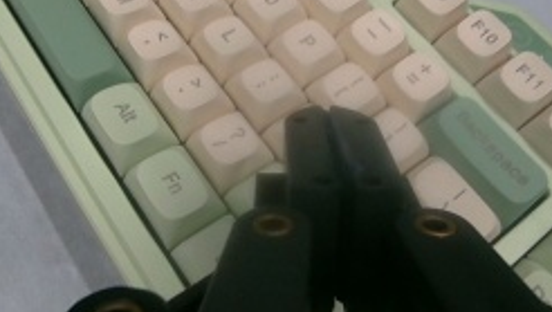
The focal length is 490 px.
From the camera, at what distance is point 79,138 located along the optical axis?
0.431 ft

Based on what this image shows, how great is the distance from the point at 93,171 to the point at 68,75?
0.090ft

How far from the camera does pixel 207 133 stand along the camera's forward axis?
127 millimetres

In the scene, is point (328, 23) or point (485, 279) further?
point (328, 23)

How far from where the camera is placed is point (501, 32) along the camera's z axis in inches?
5.75

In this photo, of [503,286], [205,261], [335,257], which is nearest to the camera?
[503,286]

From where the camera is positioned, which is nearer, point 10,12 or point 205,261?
point 205,261

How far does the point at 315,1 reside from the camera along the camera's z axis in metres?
0.150

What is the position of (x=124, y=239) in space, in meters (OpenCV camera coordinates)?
(-0.037, 0.020, 0.122)

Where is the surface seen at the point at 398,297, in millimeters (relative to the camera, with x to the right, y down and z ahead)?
(18, 21, 72)

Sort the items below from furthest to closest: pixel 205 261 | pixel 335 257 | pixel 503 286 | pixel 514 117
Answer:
pixel 514 117 → pixel 205 261 → pixel 335 257 → pixel 503 286

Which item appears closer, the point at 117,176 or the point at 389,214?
the point at 389,214

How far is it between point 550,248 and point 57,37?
14.5 centimetres

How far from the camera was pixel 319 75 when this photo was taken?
0.143m

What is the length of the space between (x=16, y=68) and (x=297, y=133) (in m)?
0.094

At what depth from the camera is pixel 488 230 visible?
12.4cm

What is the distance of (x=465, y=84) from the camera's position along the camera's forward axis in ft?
0.483

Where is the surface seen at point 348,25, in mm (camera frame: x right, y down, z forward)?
(23, -40, 149)

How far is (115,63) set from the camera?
0.136m

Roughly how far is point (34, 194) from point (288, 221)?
0.102 metres

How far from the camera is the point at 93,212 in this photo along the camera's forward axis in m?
0.125
